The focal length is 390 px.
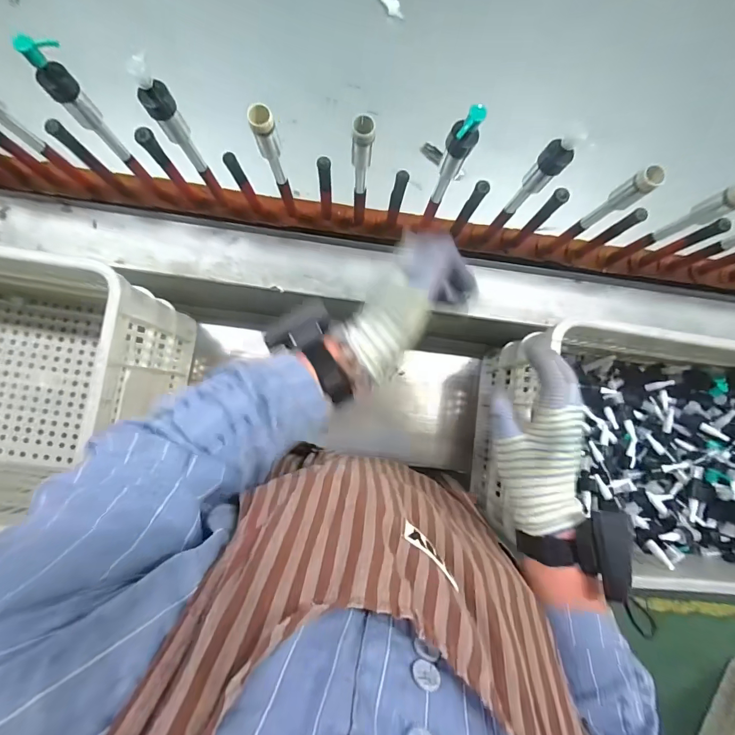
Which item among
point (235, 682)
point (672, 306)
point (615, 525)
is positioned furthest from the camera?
point (672, 306)

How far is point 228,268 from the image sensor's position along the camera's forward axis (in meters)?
0.628

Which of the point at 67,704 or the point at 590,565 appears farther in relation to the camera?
the point at 590,565

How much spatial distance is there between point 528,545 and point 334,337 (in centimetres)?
27.5

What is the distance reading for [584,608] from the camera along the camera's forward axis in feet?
1.147

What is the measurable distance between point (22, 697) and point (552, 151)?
544 millimetres

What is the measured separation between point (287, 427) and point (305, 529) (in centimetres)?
14.2

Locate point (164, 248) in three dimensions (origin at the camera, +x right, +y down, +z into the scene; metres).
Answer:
(-0.323, -0.189, 0.623)

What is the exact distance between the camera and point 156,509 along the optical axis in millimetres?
246

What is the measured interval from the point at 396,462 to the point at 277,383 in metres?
0.262

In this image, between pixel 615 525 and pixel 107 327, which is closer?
pixel 615 525

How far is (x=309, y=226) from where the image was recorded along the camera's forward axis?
0.617 m

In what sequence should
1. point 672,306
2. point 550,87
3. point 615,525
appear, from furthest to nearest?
point 550,87 → point 672,306 → point 615,525

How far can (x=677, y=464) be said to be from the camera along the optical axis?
67.3cm

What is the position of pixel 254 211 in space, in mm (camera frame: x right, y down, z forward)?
(-176, -242, 608)

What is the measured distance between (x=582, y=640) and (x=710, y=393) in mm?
552

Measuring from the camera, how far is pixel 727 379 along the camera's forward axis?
674 mm

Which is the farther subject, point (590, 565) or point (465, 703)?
point (590, 565)

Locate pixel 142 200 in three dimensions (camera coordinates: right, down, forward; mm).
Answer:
(-355, -264, 618)

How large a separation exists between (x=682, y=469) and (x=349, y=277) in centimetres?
64.4

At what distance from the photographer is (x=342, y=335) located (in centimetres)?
38.0

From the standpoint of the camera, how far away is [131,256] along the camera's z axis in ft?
2.009

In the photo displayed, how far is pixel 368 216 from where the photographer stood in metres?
0.615
